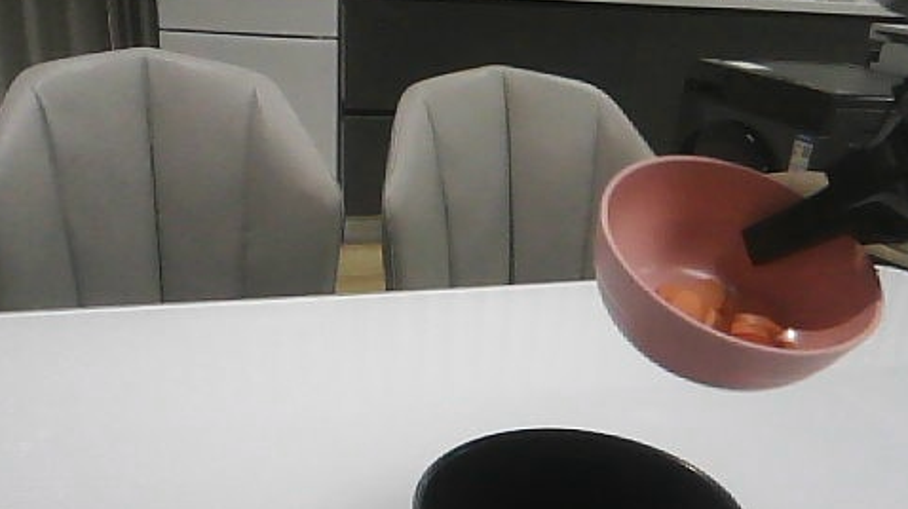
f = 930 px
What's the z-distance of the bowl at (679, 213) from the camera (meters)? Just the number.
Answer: 0.468
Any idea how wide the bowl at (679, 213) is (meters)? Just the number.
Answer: 0.130
